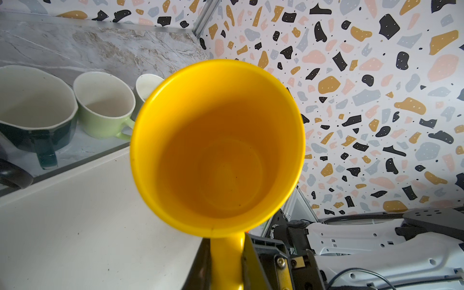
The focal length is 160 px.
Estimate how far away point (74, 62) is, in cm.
34.7
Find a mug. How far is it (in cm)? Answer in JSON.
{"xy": [37, 100], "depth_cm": 23.0}
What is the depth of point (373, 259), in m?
0.23
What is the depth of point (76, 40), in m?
0.37
